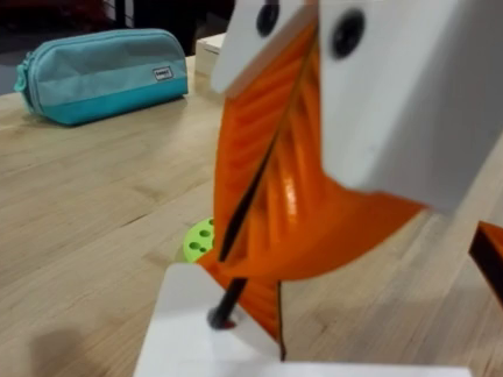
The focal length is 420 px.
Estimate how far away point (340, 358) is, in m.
0.330
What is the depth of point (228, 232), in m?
0.105
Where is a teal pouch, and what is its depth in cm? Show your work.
Location: (107, 71)
Opposite edges: (17, 90), (186, 61)
Size in pixels = sqrt((186 - 17)**2 + (90 - 61)**2) = 171 px
Real size ~ 22.3 cm
Distance = focal length * real size / size in pixels = 420 * 22.3 / 171 = 54.8 cm
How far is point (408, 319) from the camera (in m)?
0.376
